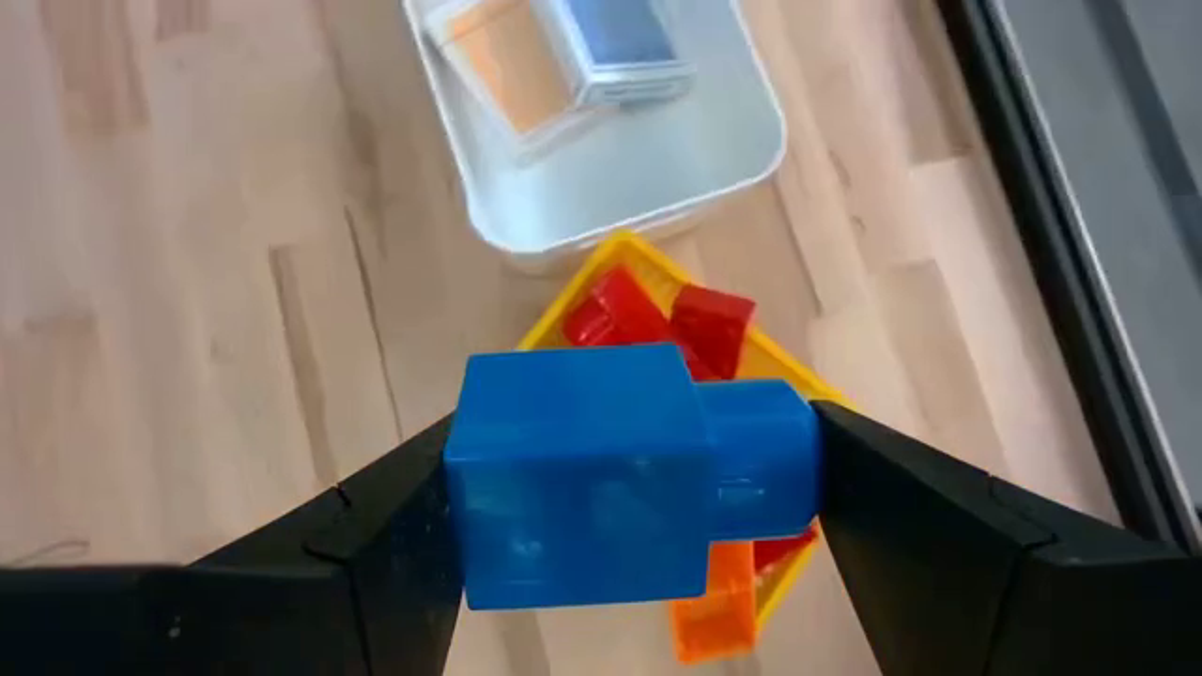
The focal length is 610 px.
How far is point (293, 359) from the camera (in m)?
0.309
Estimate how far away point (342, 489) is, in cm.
7.3
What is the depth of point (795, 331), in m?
0.330
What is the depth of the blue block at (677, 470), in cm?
9.1
